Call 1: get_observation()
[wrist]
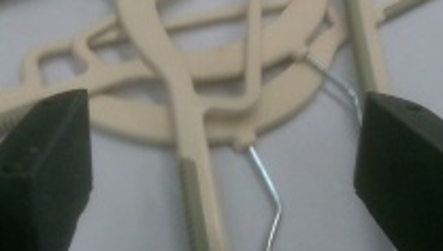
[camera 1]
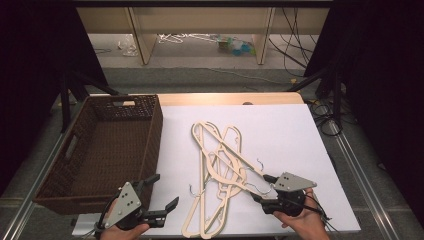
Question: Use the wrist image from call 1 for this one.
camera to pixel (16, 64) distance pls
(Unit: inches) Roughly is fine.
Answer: 8

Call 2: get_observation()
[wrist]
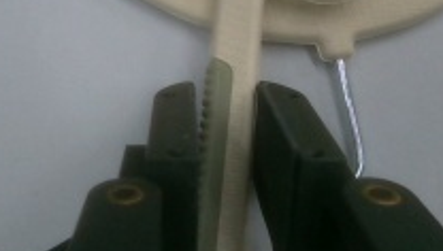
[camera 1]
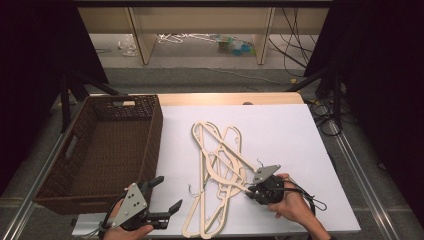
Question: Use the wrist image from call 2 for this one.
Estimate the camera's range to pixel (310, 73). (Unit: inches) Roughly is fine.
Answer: 5

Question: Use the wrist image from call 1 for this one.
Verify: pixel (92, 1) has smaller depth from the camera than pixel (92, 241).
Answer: no

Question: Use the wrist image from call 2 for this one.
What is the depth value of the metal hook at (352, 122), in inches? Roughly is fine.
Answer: 5

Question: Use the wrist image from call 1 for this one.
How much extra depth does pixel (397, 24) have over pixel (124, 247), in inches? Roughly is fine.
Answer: 3

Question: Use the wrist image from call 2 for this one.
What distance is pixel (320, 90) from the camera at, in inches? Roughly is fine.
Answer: 5

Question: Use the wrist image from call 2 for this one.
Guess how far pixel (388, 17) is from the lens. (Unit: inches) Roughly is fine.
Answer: 5

